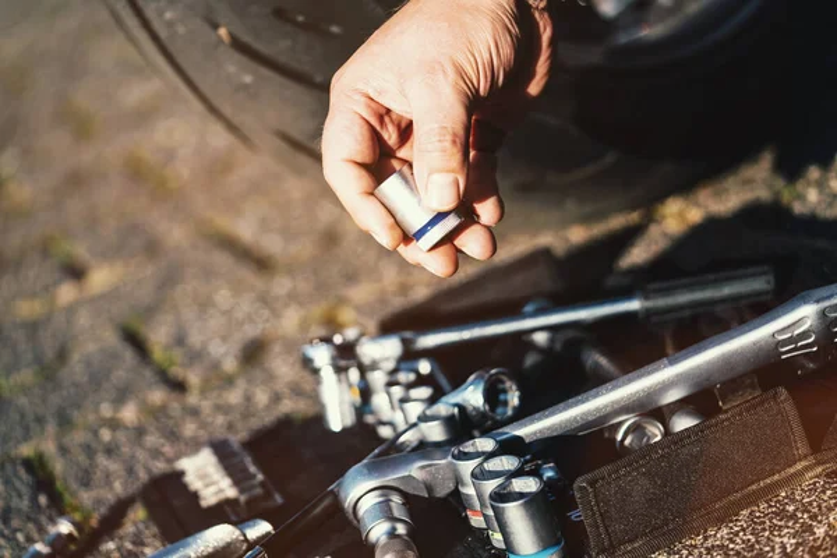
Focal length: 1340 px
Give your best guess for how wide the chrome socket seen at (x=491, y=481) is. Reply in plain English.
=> Measured across, the chrome socket seen at (x=491, y=481) comes to 0.021 m.
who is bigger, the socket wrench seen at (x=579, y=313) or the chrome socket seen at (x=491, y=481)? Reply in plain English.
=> If the socket wrench seen at (x=579, y=313) and the chrome socket seen at (x=491, y=481) were placed side by side, the bigger would be the socket wrench.
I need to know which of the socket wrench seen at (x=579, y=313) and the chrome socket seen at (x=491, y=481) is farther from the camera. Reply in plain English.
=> Ranking the socket wrench seen at (x=579, y=313) and the chrome socket seen at (x=491, y=481) by depth, the farther comes out as the socket wrench.
